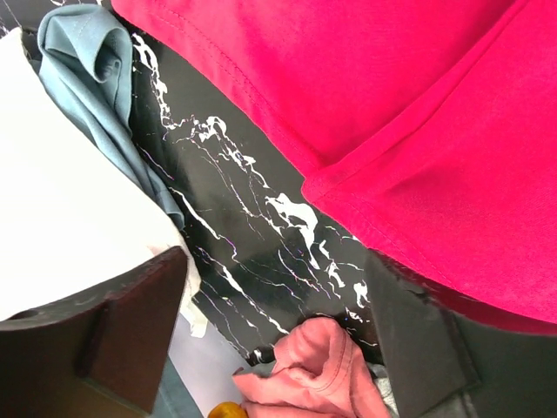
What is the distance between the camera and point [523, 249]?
13.4 centimeters.
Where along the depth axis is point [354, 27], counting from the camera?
13.5 centimeters.
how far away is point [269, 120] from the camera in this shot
18.0 centimeters.
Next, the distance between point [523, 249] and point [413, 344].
7.3 centimeters.
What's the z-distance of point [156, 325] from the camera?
11.2 centimeters.
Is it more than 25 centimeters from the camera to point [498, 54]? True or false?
False.
